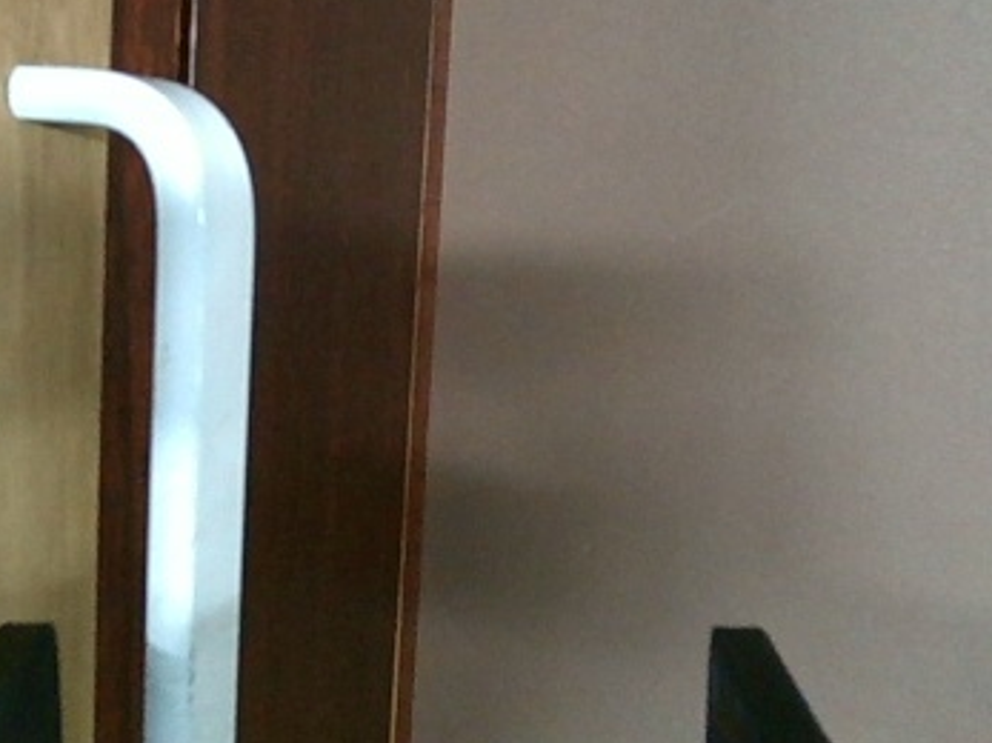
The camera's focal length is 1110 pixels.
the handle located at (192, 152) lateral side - left
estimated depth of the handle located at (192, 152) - 14 cm
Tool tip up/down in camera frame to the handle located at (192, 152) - up
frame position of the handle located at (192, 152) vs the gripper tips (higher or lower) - higher
